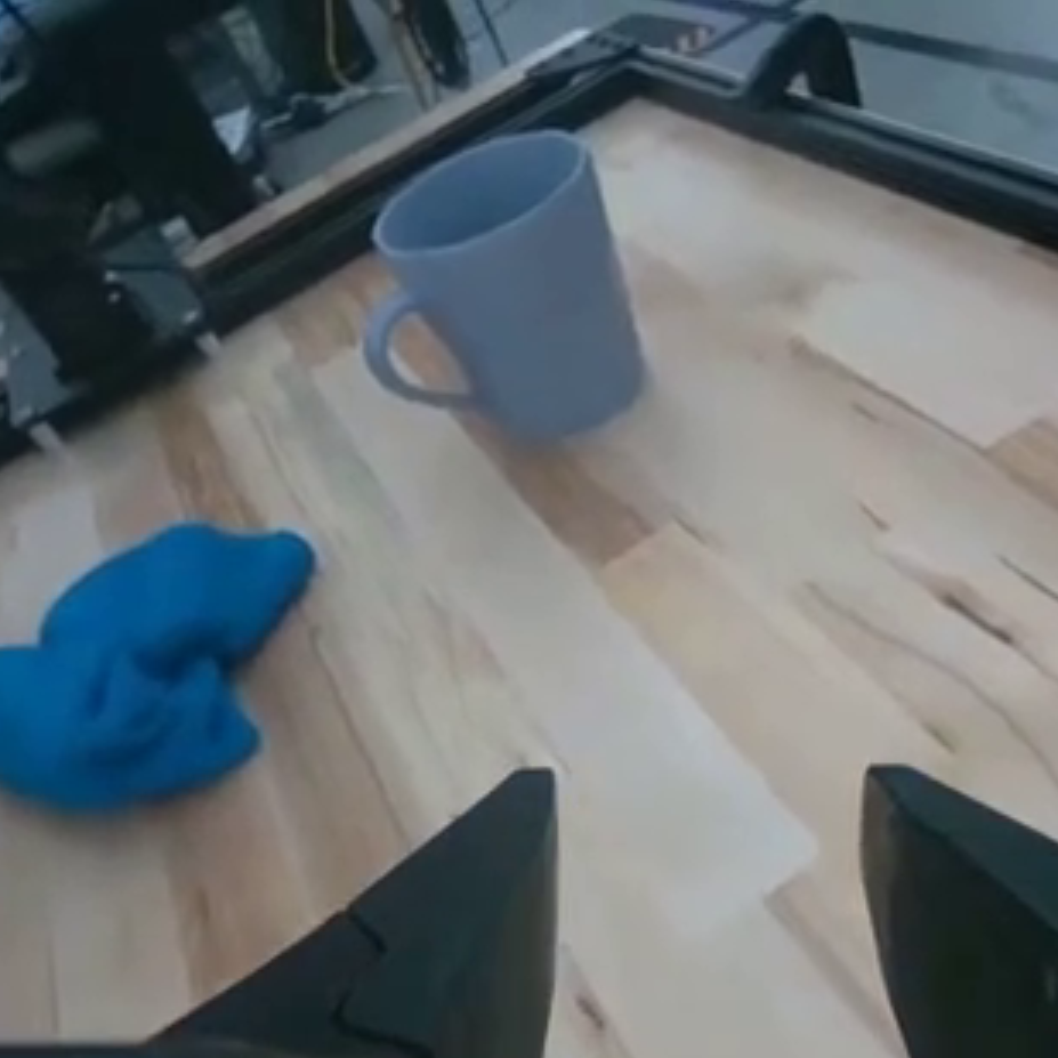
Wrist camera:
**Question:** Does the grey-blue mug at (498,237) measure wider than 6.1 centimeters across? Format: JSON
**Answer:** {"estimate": true}

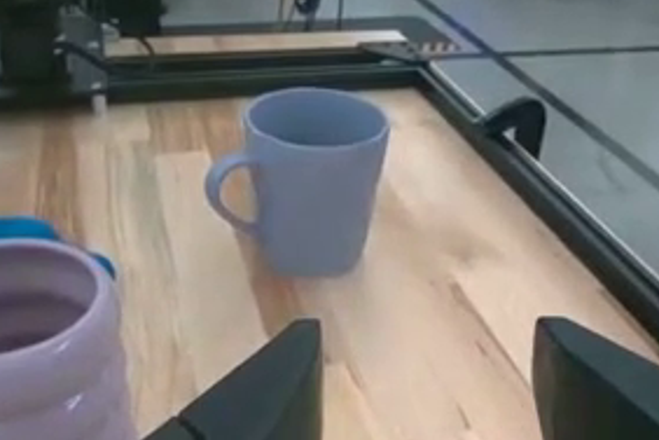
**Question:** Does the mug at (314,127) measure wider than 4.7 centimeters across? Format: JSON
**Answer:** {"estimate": true}

